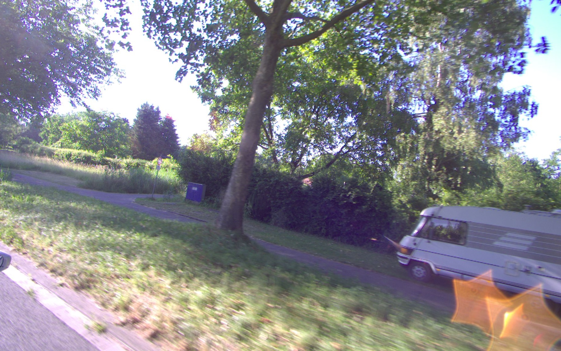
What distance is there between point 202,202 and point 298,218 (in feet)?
21.6

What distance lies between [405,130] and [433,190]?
3.21m

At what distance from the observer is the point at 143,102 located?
77.2 m

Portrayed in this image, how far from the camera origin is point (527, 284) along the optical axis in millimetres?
7963

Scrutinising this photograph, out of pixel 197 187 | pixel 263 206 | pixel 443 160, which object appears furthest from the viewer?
pixel 197 187

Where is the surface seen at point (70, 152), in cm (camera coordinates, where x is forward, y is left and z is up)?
(4189, 3069, 435)

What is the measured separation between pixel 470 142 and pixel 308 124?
9.35 meters

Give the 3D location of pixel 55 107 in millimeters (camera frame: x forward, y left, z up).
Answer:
(22724, 17856, 5729)

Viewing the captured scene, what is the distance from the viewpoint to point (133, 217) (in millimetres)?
7433

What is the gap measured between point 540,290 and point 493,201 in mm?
5103

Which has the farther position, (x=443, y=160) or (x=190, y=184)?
(x=190, y=184)

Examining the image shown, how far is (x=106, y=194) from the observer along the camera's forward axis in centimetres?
2051

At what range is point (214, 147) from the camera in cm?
2265

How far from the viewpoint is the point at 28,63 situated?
16.7 meters

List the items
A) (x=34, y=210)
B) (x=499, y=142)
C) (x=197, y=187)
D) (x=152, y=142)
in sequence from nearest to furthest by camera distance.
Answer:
(x=34, y=210) → (x=499, y=142) → (x=197, y=187) → (x=152, y=142)

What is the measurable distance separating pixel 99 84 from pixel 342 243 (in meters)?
22.8

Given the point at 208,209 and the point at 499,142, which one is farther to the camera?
the point at 208,209

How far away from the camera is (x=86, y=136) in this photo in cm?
5150

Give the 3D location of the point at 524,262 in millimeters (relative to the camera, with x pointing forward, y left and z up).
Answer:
(8063, -6786, -2126)

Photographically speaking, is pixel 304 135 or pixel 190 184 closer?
pixel 304 135

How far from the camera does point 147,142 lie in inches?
2591

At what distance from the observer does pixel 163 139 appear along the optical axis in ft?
224

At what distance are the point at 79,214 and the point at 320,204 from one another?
1173cm
